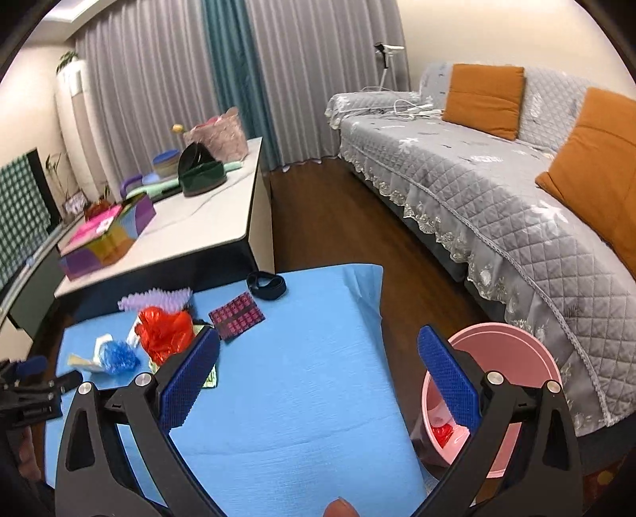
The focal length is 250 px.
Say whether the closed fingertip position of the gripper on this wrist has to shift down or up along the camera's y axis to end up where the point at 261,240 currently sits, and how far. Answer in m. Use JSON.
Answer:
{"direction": "up", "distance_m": 0.085}

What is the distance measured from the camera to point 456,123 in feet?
3.296

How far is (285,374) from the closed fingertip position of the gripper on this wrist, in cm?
19.6

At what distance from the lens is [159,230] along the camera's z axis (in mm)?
463

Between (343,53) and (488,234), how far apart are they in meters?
2.044

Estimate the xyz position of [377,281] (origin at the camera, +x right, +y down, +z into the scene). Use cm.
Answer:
(12.5, 4.2, 50.8)

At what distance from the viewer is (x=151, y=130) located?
1569 millimetres

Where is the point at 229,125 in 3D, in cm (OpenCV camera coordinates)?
(-32.5, -49.5, 75.0)

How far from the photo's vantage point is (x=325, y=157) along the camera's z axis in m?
2.115

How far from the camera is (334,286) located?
1.315 feet

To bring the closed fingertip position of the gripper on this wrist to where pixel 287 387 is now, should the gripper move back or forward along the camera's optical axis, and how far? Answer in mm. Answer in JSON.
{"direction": "forward", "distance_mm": 144}

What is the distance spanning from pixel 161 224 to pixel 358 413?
21.46 inches

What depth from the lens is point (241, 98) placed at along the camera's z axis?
63.77 inches

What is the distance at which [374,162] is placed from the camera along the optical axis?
1.072 meters

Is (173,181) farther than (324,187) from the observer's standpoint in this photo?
No

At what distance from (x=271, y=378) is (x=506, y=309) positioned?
0.530 meters

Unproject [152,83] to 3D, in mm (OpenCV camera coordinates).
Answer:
(-1442, -1546, 1305)

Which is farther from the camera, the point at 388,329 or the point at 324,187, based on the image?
the point at 324,187

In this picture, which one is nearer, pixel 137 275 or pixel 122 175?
pixel 137 275

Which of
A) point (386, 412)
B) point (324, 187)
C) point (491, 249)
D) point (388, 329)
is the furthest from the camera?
point (324, 187)

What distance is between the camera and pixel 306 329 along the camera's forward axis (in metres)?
0.339

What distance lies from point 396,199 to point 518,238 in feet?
1.989

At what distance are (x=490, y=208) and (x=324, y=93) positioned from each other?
1.886 meters

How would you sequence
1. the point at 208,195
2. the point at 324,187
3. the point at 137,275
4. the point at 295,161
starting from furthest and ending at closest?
the point at 295,161 → the point at 324,187 → the point at 208,195 → the point at 137,275

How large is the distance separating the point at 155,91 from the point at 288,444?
2.458 m

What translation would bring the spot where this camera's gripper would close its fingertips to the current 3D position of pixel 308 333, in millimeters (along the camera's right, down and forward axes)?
(-15, 64, 204)

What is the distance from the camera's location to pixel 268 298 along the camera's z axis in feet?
1.278
